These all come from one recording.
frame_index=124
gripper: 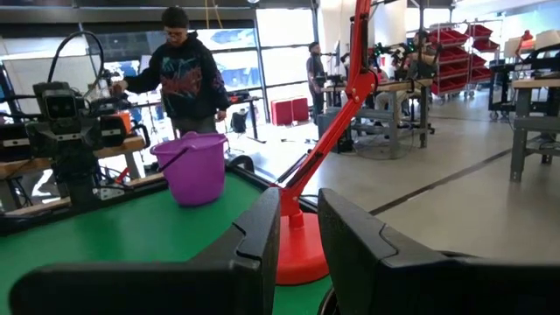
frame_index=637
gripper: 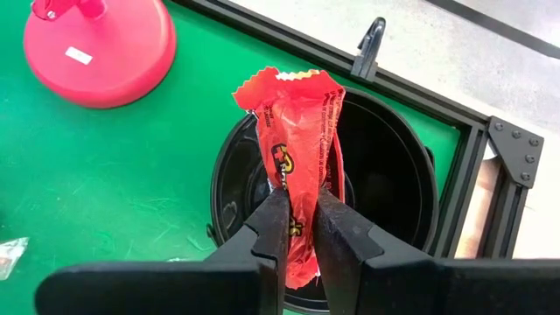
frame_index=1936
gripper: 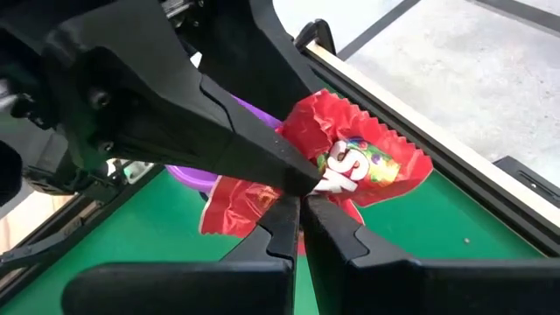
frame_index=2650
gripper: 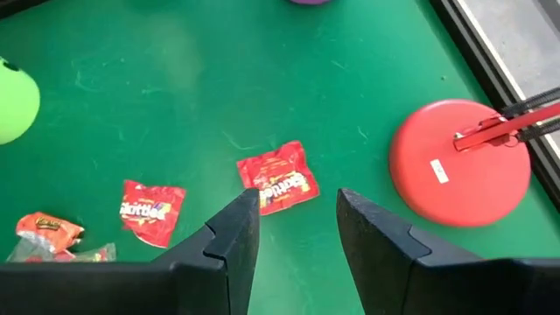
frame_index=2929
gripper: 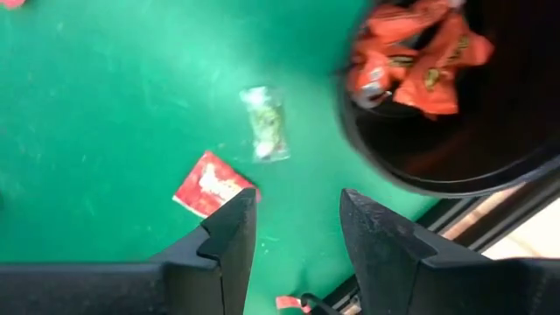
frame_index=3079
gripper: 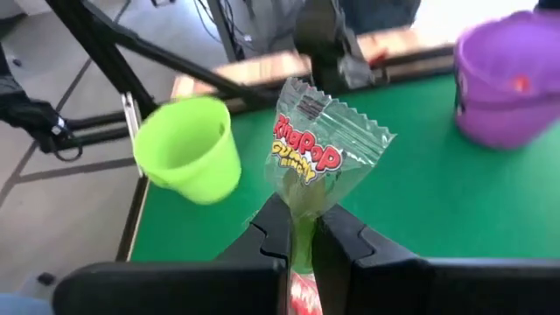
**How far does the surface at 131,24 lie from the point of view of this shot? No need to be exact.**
~10 feet

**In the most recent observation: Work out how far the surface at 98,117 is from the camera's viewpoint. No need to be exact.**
~2 feet

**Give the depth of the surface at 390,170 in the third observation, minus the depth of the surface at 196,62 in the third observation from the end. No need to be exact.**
-1 foot

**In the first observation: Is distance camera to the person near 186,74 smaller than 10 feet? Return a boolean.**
true

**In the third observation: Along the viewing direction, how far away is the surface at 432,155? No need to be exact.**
~1 foot

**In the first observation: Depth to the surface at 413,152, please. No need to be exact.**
~11 feet

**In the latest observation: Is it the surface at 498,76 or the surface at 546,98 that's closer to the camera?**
the surface at 546,98

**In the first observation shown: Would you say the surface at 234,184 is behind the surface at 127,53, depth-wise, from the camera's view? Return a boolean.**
false

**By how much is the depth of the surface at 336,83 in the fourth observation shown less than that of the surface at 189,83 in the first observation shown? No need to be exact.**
5 feet

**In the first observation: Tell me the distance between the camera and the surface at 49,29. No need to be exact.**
~15 feet

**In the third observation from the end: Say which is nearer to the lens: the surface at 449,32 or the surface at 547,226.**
the surface at 547,226

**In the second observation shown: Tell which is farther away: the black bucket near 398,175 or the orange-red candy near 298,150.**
the black bucket

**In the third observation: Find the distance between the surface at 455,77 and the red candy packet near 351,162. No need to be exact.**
~5 feet

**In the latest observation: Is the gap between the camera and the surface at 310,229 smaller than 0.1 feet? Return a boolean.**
false

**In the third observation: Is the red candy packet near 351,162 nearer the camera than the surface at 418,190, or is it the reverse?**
the red candy packet near 351,162

